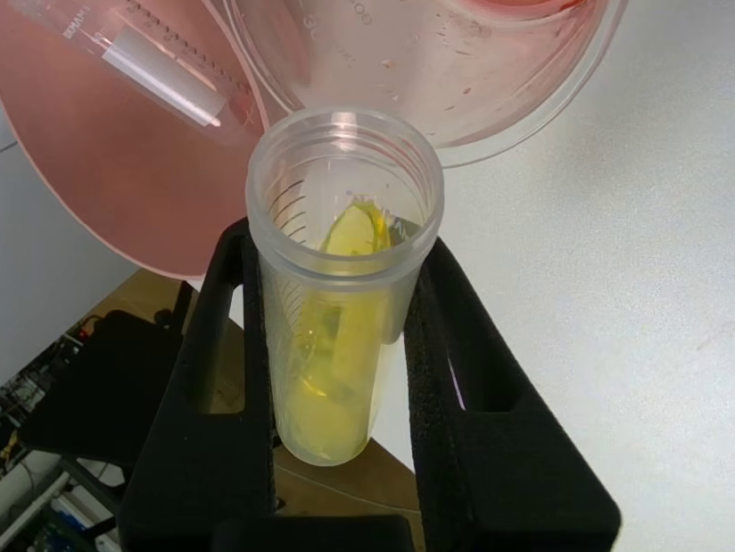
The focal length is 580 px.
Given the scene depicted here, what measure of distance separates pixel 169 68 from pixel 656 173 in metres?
0.187

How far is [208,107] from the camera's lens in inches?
9.23

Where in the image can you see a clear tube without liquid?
(136, 54)

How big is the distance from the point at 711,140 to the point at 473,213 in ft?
0.291

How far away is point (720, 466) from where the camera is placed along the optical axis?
0.944ft

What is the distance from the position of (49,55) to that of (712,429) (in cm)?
33.9

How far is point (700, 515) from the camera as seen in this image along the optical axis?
1.025 ft

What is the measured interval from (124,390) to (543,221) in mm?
1139

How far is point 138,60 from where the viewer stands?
212 mm

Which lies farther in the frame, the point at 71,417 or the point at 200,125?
the point at 71,417

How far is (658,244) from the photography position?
235mm

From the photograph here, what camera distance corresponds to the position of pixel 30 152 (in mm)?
247

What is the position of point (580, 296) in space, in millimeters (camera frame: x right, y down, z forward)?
(90, 9, 265)

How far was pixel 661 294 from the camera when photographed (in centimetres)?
24.7

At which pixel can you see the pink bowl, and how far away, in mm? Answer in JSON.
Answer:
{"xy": [100, 179], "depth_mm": 267}

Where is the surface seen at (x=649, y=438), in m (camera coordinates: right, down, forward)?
(0.131, 0.076, 0.296)

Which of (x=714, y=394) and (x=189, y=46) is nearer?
(x=189, y=46)

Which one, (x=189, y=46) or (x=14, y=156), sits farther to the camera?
(x=14, y=156)

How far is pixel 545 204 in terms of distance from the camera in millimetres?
245
